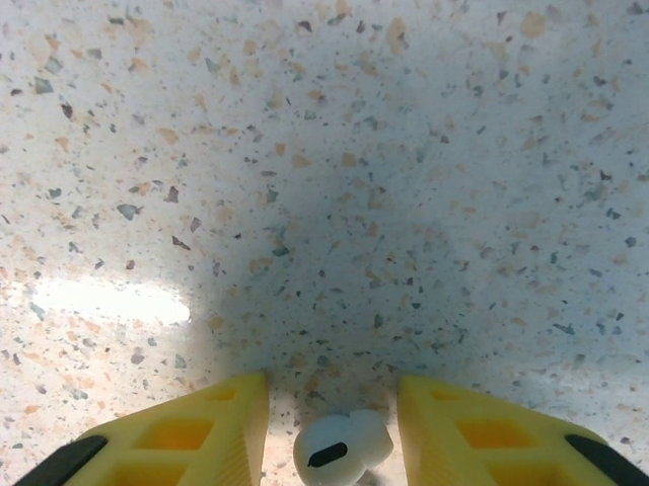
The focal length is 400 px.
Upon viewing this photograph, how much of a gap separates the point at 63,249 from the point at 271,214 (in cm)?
4.5

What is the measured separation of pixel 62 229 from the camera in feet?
0.27

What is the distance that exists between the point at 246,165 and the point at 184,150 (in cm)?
1.2

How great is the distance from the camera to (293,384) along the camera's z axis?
0.304 ft

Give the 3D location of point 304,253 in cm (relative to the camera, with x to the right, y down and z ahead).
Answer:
(-0.4, 0.1, 8.3)

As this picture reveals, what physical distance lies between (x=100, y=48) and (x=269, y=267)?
5.1 centimetres

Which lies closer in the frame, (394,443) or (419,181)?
(419,181)

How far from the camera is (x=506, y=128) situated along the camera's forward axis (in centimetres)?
7.5

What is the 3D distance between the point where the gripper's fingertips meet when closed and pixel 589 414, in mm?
63

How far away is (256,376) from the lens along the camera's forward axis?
88 millimetres

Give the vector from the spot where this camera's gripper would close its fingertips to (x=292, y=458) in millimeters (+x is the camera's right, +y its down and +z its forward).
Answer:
(-10, 19, 6)

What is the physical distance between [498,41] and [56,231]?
0.09 metres

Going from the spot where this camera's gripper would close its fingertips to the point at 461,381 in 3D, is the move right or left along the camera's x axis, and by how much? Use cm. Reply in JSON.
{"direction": "right", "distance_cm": 3.0}

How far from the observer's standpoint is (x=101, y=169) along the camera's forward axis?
0.08 meters

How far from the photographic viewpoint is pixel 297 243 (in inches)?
3.23

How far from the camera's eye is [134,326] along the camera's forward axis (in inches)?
3.46

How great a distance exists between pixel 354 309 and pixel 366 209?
2.2 cm

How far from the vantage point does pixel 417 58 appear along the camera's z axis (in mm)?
71

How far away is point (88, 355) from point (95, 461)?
0.04m

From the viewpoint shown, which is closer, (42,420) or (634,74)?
(634,74)

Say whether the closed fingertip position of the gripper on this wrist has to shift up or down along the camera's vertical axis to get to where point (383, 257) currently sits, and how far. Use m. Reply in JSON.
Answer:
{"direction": "up", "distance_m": 0.032}

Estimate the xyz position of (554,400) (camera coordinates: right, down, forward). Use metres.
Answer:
(0.054, 0.037, 0.094)

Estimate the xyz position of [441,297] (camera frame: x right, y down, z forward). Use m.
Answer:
(0.025, 0.011, 0.086)

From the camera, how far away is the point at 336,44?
0.07 meters
